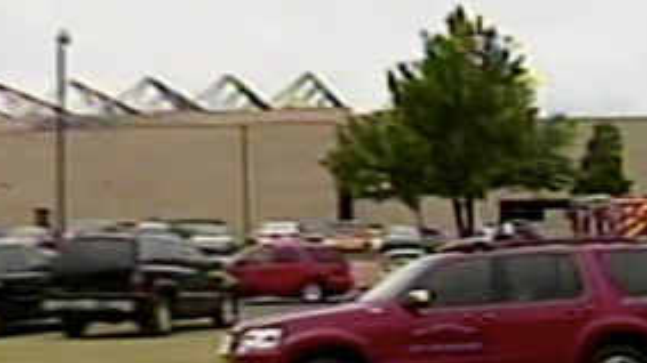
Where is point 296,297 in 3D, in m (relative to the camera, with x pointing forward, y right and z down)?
(45.40, -0.67, 2.85)

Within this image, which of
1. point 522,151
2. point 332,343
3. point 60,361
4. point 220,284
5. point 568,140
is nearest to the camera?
point 332,343

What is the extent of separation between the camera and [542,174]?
163 feet

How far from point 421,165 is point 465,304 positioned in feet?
90.4

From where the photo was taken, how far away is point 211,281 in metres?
32.9

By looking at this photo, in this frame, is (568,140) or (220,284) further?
(568,140)

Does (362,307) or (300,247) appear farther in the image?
(300,247)

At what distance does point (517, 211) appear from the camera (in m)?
77.6

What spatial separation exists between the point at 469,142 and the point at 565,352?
27.5 m

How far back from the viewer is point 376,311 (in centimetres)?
1767

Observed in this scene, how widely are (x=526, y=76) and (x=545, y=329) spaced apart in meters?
29.6

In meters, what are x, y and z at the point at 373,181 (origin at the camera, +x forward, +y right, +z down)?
(57.69, 1.56, 0.00)

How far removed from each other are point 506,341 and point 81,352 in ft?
35.1

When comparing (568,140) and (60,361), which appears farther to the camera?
(568,140)

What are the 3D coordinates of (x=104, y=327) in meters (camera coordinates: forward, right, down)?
(33.70, -3.96, 2.64)

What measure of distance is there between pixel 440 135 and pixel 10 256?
608 inches

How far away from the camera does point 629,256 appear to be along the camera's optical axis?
18.6m

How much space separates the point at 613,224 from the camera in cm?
4990

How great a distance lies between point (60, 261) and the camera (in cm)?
3117

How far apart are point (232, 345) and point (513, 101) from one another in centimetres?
2822

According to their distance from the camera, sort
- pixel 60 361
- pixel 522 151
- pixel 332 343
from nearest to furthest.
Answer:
1. pixel 332 343
2. pixel 60 361
3. pixel 522 151

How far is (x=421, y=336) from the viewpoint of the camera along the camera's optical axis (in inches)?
693

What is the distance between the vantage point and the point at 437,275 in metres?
18.0
